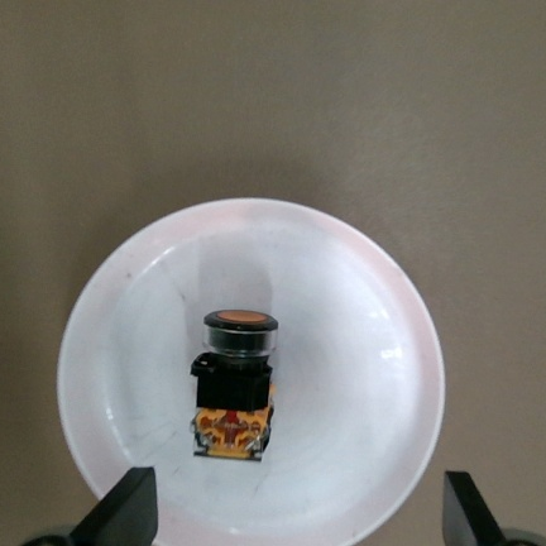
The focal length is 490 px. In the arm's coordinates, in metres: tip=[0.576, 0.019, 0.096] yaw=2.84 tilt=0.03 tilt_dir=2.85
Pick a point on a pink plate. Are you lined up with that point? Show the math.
Pink plate: at (353, 381)
Spot straight below the gripper: (308, 403)
Error right in the picture ≈ 0.024 m
Error up in the picture ≈ 0.012 m
Picture right, in the arm's axes = (cos(yaw), sin(yaw)) = (cos(2.84), sin(2.84)) = (-0.955, 0.297)
Picture up, in the arm's axes = (-sin(yaw), cos(yaw)) = (-0.297, -0.955)
Move = error right × picture right + error up × picture up = 0.024 × (-0.955, 0.297) + 0.012 × (-0.297, -0.955) = (-0.026, -0.004) m
Target = tip + move = (0.576, 0.019) + (-0.026, -0.004) = (0.550, 0.015) m
Distance to move = √((-0.026)² + (-0.004)²) = 0.026 m
Lined up (within 0.02 m)? 0.026 ≥ 0.02, so no
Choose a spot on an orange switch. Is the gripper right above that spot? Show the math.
Orange switch: at (235, 381)
Spot straight below the gripper: (308, 403)
Error right in the picture ≈ -0.032 m
Error up in the picture ≈ 0.018 m
Picture right, in the arm's axes = (cos(yaw), sin(yaw)) = (cos(2.84), sin(2.84)) = (-0.955, 0.297)
Picture up, in the arm's axes = (-sin(yaw), cos(yaw)) = (-0.297, -0.955)
Move = error right × picture right + error up × picture up = -0.032 × (-0.955, 0.297) + 0.018 × (-0.297, -0.955) = (0.025, -0.027) m
Target = tip + move = (0.576, 0.019) + (0.025, -0.027) = (0.601, -0.008) m
Distance to move = √(0.025² + (-0.027)²) = 0.037 m
Lined up (within 0.02 m)? 0.037 ≥ 0.02, so no
